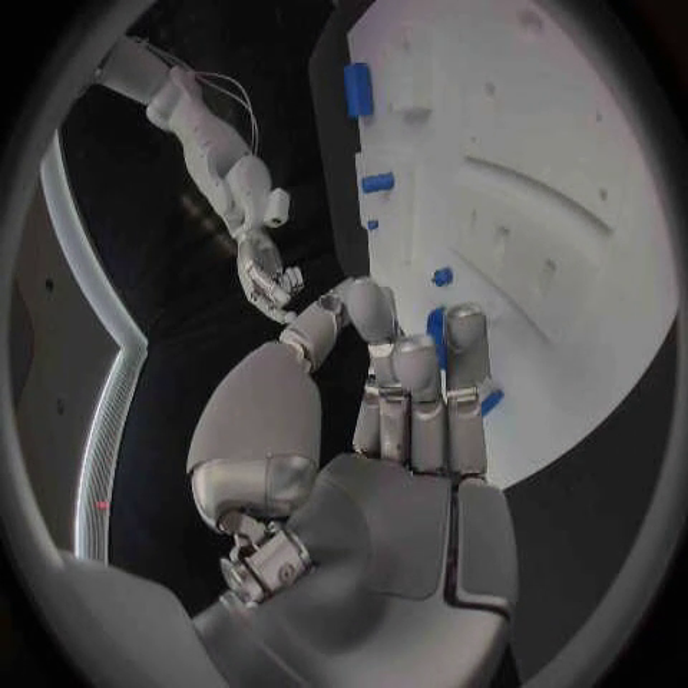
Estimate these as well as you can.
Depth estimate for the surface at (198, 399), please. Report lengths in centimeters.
84.3
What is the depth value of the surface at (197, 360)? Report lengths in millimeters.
961
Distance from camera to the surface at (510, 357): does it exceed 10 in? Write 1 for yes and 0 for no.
0
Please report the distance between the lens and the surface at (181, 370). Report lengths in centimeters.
94.4
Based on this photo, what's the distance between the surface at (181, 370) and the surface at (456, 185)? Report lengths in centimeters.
141.2
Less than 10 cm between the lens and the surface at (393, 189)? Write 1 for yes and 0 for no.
0
